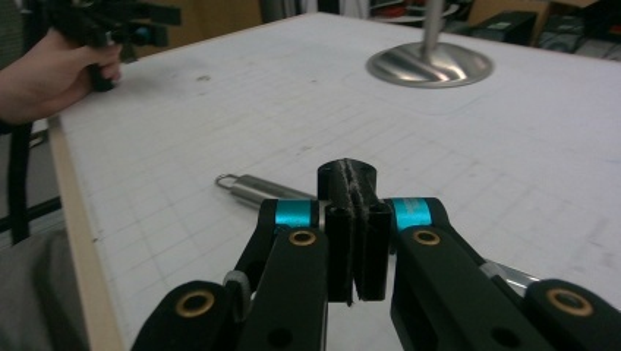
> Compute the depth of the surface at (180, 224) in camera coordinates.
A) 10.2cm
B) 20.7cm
B) 20.7cm
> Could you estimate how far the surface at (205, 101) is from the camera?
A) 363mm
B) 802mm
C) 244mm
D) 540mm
A) 363mm
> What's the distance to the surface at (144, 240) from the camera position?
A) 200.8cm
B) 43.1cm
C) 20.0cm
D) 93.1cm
C) 20.0cm
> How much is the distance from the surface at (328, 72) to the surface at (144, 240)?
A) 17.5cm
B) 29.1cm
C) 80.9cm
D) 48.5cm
B) 29.1cm
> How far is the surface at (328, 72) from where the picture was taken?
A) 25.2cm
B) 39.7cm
B) 39.7cm
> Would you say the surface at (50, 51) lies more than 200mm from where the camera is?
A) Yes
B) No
A) Yes
